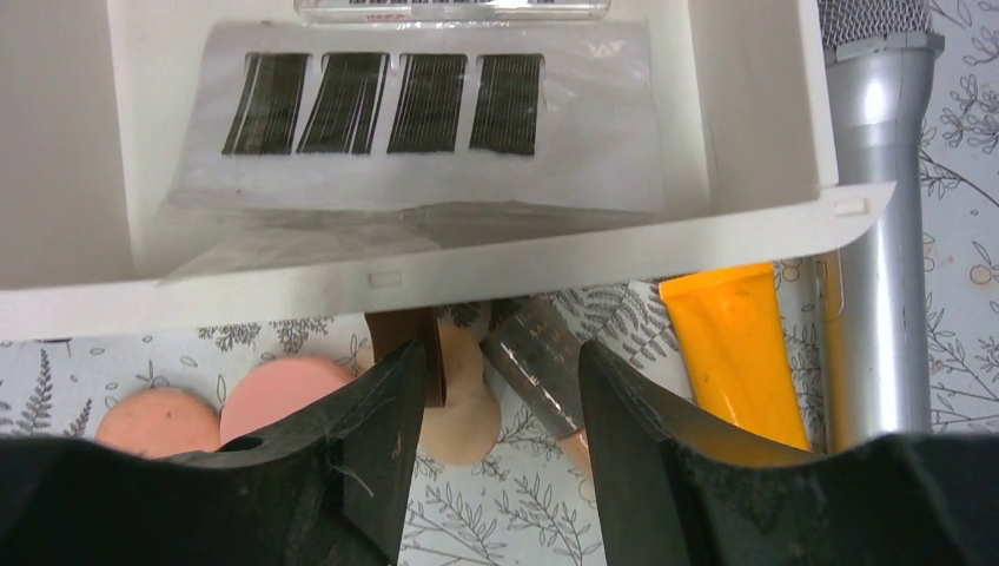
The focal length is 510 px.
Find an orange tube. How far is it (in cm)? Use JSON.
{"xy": [719, 301], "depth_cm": 19.7}
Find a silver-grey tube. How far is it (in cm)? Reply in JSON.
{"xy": [872, 288], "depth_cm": 17.6}
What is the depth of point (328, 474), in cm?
6.9
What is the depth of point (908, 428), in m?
0.178
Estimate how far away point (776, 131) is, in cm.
15.1
